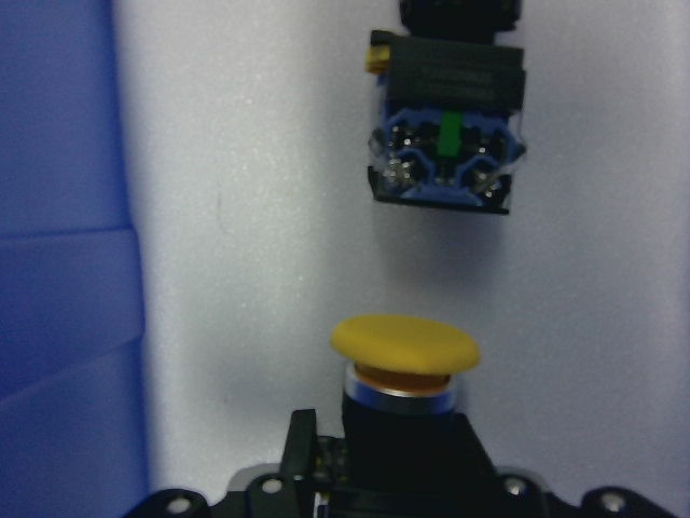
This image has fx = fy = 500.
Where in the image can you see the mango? no mango in view
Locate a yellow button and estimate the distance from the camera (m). [405, 343], 0.133 m
